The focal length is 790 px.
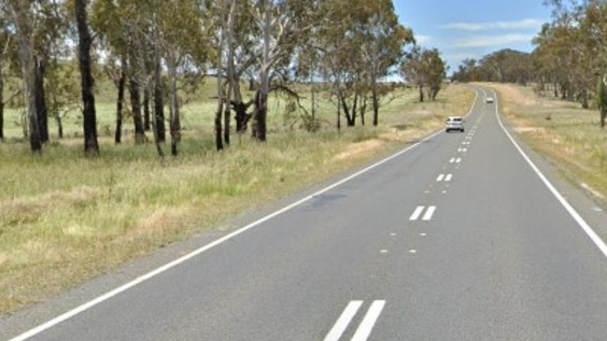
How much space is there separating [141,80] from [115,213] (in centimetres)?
3419

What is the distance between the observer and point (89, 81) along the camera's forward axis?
36.2 meters

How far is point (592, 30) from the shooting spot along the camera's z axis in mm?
50544

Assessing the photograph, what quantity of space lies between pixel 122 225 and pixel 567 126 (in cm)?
5891

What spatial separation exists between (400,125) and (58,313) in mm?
70437

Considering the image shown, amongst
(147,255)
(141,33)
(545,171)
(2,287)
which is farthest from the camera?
(141,33)

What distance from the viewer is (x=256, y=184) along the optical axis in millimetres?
23483

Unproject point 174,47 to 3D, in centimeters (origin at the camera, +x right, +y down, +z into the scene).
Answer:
(-569, -557, 3734)

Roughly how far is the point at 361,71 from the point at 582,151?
3887cm

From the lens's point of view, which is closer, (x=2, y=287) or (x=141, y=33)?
(x=2, y=287)

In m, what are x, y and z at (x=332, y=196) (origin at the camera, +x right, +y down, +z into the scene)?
(0.77, 0.66, 20.38)

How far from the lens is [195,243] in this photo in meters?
13.5

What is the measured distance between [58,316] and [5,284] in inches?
82.3

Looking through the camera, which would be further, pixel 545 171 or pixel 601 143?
pixel 601 143

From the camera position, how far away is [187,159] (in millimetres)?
33237

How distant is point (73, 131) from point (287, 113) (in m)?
29.3

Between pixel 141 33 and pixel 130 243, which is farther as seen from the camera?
pixel 141 33

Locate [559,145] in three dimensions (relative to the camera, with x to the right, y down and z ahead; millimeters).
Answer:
(13892, -1346, 41650)

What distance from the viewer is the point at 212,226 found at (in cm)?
1557

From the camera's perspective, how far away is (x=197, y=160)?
31842mm

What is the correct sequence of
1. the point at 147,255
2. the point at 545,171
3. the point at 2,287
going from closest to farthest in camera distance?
the point at 2,287, the point at 147,255, the point at 545,171

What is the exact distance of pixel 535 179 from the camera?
2387 cm

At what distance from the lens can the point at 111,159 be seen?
3455 centimetres
